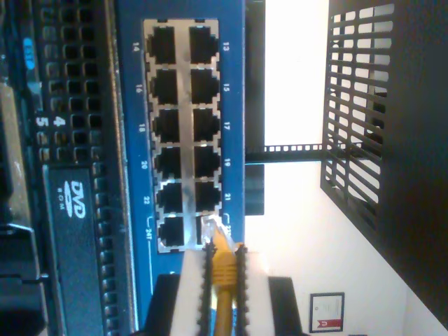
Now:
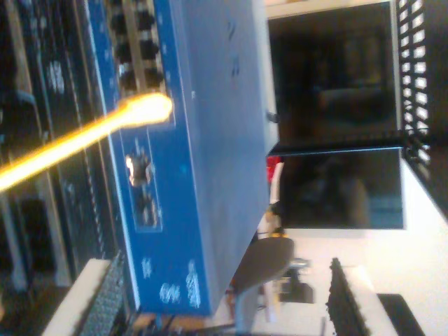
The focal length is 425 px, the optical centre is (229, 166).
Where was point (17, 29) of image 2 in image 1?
[13, 132]
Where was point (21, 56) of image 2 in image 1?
[17, 172]
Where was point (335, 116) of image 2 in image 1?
hidden
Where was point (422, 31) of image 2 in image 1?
[378, 87]
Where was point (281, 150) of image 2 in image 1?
hidden
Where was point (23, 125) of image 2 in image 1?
[8, 264]
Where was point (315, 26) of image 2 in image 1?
hidden
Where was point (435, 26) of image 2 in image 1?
[405, 93]
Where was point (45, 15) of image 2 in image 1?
[63, 117]
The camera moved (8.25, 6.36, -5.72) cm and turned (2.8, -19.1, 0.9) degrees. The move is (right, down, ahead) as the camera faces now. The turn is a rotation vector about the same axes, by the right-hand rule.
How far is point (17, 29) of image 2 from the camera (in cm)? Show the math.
Same point in image 1: (13, 132)
Lens distortion: small
With the camera's turn undone = (13, 132) rotated by (-2.8, 19.1, -0.9) degrees = (170, 157)
Parallax in x = 170 - 17 = 153 px
Pixels from centre = 170 - 229 = -59 px
Depth = (focal length · move right - pixels from centre · move ahead) / parallax = (425 · 8.25 - (-59) · (-5.72)) / 153 = (3506.25 - 337.48) / 153 = 3168.77 / 153 = 20.7 cm
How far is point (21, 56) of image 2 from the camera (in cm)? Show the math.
Same point in image 1: (17, 172)
Lens distortion: small
With the camera's turn undone = (17, 172) rotated by (-2.8, 19.1, -0.9) degrees = (174, 193)
Parallax in x = 174 - 21 = 153 px
Pixels from centre = 174 - 229 = -55 px
Depth = (focal length · move right - pixels from centre · move ahead) / parallax = (425 · 8.25 - (-55) · (-5.72)) / 153 = (3506.25 - 314.6) / 153 = 3191.65 / 153 = 20.9 cm
